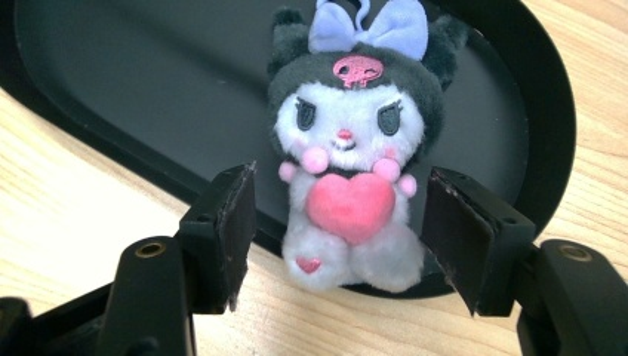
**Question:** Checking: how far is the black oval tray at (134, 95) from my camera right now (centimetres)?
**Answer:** Around 16.9 centimetres

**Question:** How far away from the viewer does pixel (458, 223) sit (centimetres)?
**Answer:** Around 8.6 centimetres

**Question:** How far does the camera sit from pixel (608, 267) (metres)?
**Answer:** Around 0.061 metres

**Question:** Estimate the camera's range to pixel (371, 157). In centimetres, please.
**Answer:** Around 12.1 centimetres

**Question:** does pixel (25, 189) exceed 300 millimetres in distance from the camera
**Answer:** No

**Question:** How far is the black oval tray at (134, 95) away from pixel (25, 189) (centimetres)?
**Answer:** Around 7.4 centimetres

